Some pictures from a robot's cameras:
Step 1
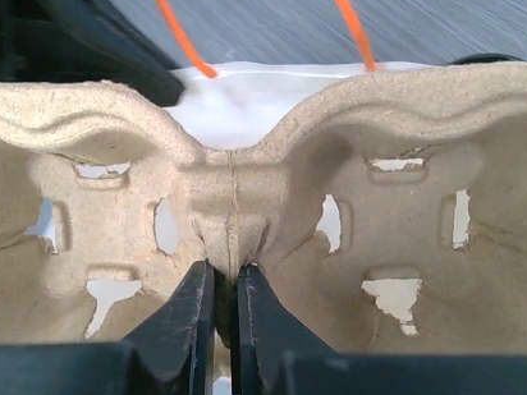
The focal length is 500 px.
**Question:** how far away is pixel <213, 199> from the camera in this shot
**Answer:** ~5.3 in

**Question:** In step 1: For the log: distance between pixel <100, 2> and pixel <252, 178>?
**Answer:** ~4.5 in

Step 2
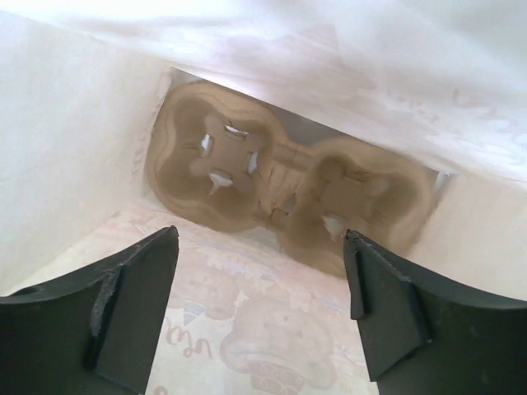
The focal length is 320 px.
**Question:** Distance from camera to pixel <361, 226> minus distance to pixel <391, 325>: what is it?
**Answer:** ~6.7 in

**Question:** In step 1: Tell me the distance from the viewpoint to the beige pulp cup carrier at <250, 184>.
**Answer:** ~5.3 in

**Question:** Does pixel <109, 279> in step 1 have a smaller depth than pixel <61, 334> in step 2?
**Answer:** no

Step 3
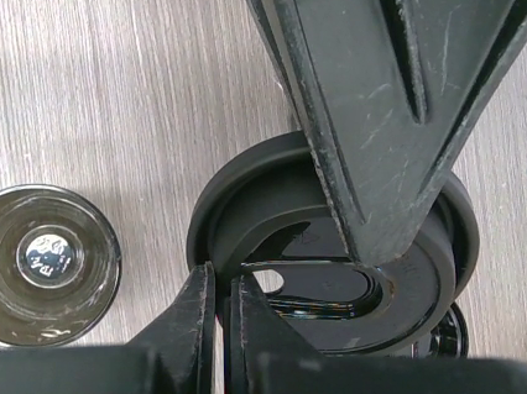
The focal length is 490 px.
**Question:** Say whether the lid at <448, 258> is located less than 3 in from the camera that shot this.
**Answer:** no

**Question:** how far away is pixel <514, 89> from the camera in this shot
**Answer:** ~19.3 in

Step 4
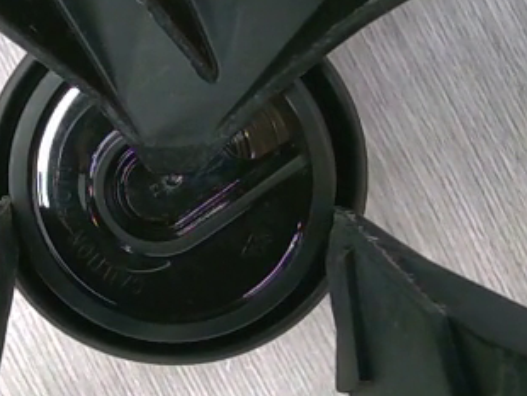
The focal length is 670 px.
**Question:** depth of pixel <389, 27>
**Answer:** ~9.7 in

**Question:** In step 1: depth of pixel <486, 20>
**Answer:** ~18.9 in

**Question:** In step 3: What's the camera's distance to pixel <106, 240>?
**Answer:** ~10.2 in

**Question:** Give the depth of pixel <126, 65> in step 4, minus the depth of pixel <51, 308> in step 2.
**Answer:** 2.1 in

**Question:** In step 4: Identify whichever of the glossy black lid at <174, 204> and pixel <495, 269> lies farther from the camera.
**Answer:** pixel <495, 269>

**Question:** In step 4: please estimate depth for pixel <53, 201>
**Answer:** ~5.5 in

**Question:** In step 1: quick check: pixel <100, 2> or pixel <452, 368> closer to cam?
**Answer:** pixel <452, 368>

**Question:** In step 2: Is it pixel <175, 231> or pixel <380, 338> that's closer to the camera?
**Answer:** pixel <380, 338>

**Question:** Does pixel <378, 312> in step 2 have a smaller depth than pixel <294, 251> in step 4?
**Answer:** yes

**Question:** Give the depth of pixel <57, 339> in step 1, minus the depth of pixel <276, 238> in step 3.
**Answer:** 1.4 in

